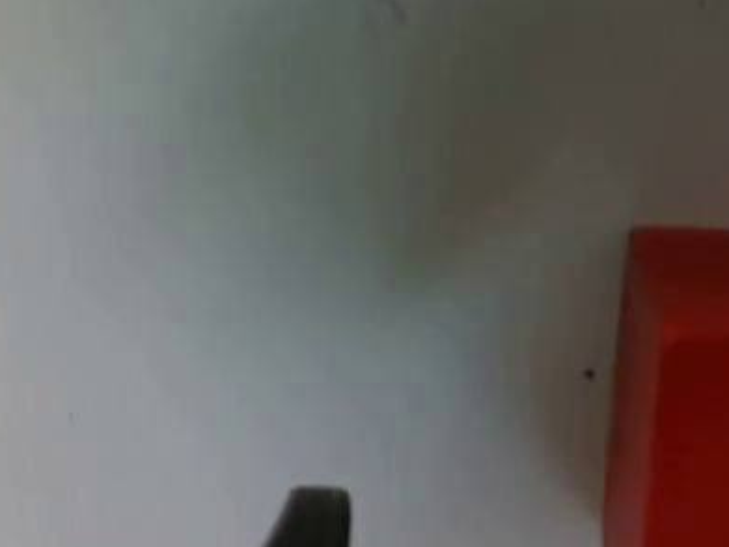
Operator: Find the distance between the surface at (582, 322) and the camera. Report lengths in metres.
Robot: 0.178 metres
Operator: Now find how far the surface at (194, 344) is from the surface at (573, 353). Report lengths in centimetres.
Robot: 6.2 centimetres
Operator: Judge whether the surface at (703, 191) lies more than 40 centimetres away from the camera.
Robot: No
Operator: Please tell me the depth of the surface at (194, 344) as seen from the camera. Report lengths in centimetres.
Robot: 18.8 centimetres
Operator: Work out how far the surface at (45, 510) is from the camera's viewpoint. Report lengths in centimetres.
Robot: 20.0 centimetres
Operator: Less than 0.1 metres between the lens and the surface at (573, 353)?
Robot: No
